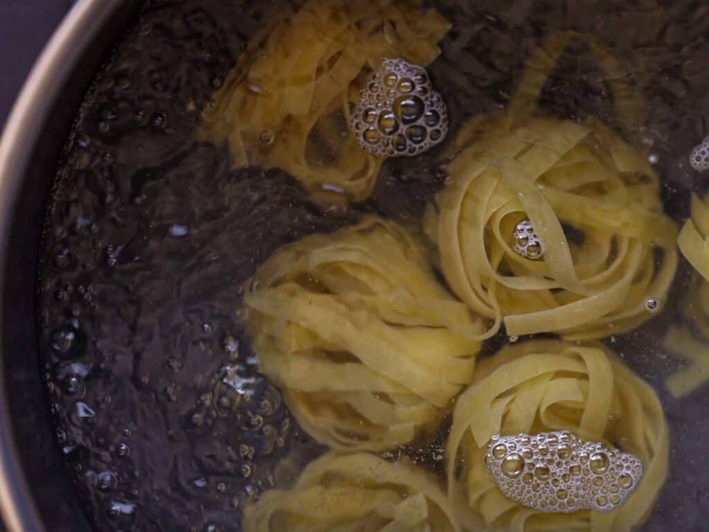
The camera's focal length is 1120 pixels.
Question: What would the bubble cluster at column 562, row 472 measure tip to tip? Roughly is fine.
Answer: 4 centimetres.

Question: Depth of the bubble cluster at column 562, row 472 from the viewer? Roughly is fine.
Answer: 29 centimetres.

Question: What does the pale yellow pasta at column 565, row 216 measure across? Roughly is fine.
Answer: 7 centimetres.

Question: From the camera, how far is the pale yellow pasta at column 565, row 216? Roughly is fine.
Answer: 29 centimetres.

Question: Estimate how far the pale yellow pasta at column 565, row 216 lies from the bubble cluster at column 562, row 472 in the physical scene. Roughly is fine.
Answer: 7 centimetres.

